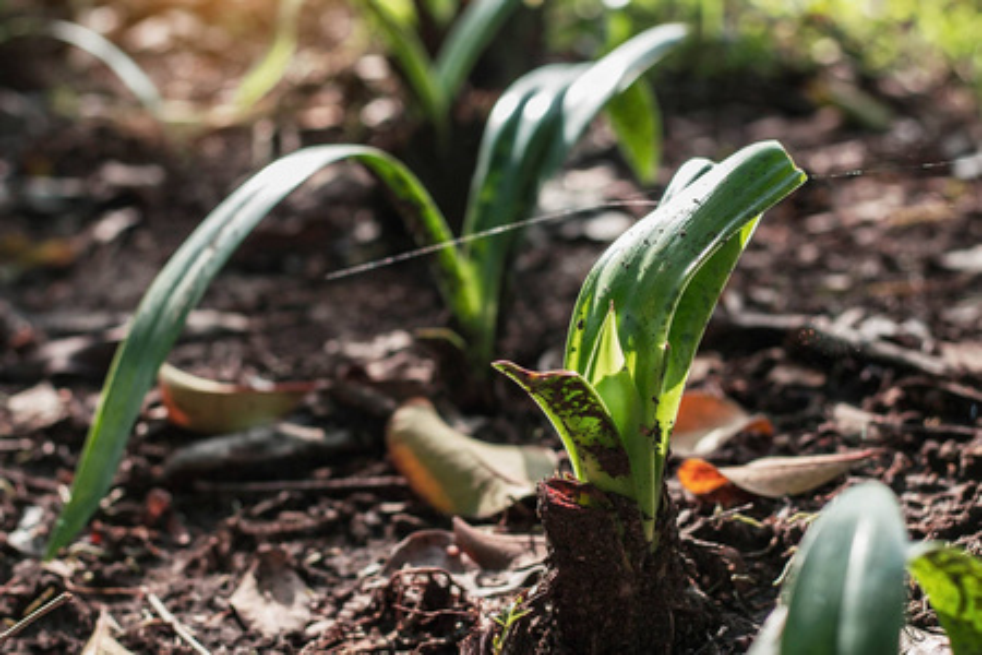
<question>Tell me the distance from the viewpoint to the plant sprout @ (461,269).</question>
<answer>About 0.568 m</answer>
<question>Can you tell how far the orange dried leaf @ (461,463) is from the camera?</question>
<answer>About 0.540 m</answer>
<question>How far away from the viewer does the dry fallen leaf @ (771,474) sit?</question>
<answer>About 0.512 m</answer>
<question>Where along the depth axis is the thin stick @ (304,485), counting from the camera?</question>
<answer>About 0.564 m</answer>
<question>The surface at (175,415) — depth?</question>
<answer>About 0.605 m</answer>
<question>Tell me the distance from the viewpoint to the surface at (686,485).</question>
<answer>About 0.515 m</answer>
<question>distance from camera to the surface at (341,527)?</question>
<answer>About 0.547 m</answer>
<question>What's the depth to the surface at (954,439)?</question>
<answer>About 0.534 m</answer>
